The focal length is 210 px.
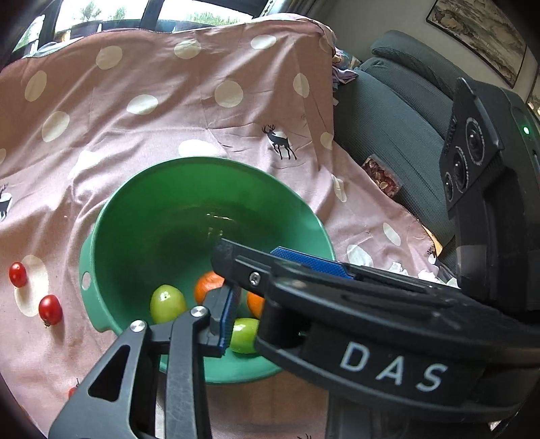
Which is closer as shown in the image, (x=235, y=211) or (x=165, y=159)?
(x=235, y=211)

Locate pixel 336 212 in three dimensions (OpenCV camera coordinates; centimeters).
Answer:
(13.2, -1.7, 39.8)

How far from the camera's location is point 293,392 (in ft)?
0.499

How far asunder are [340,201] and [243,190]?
10.68 inches

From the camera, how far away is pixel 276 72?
41.3 cm

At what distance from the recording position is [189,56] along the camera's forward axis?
13.84 inches

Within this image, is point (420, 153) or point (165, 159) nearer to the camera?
point (165, 159)

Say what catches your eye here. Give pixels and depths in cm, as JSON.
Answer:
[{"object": "green bowl", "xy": [111, 216], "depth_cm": 13.1}, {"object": "snack packet", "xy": [381, 175], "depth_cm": 49.4}, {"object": "grey sofa", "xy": [388, 111], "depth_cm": 54.3}, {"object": "pink spotted cloth", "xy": [169, 111], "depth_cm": 35.1}]

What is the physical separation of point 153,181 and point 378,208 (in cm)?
52.4

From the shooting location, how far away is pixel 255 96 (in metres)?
0.425

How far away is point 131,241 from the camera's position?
0.540ft

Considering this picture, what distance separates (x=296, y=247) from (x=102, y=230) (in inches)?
7.55

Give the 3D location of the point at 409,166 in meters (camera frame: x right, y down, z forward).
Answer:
(0.412, -0.160, 0.499)

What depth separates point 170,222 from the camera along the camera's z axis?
21.1 centimetres

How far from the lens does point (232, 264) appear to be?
9.0 cm

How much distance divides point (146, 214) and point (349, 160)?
528 millimetres

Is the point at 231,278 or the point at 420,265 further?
the point at 420,265

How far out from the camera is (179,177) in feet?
0.650
